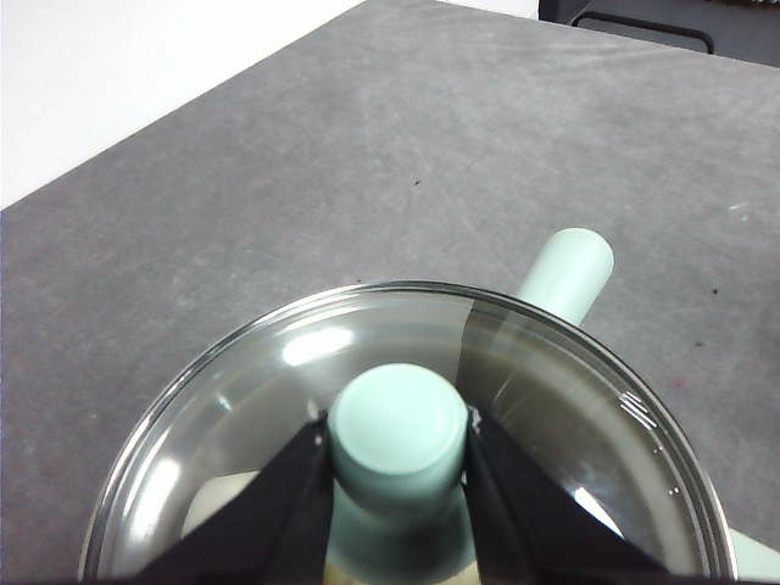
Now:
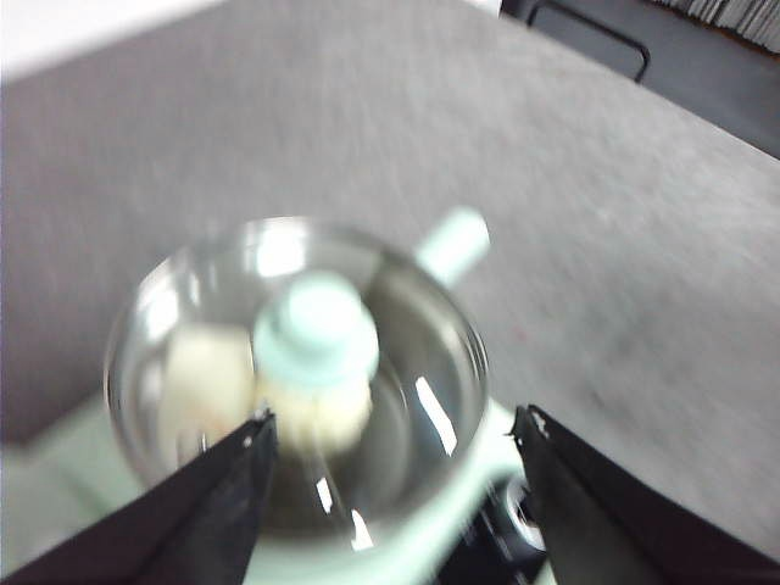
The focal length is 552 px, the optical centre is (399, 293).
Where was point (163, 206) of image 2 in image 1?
[206, 300]
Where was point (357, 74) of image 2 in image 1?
[401, 115]
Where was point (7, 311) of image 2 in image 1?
[37, 458]
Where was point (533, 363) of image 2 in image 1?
[704, 419]
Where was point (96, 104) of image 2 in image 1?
[128, 203]
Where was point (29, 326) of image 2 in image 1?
[62, 473]
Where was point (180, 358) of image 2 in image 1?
hidden
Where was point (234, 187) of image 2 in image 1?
[283, 262]
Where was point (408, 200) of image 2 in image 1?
[487, 238]
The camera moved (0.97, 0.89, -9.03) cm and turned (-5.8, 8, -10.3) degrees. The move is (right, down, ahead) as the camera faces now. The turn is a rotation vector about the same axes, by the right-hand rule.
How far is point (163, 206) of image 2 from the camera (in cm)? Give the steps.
In image 1: (206, 300)
Lens distortion: small
With the camera's turn undone = (206, 300) rotated by (5.8, -8, 10.3) degrees = (120, 199)
Shift in x = 120 - 163 = -43 px
Pixels from centre = 120 - 399 = -279 px
Depth = (focal length × move right - pixels from centre × move ahead) / shift = (552 × 0.97 - (-279) × (-9.03)) / (-43) = (535.44 - 2519.37) / (-43) = -1983.93 / (-43) = 46.1 cm
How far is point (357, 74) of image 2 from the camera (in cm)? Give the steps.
In image 1: (401, 115)
Lens distortion: small
With the camera's turn undone = (401, 115) rotated by (5.8, -8, 10.3) degrees = (361, 46)
Shift in y = 46 - 74 = -28 px
Pixels from centre = 46 - 293 = -247 px
Depth = (focal length × move down - pixels from centre × move ahead) / shift = (552 × 0.89 - (-247) × (-9.03)) / (-28) = (491.28 - 2230.41) / (-28) = -1739.13 / (-28) = 62.1 cm
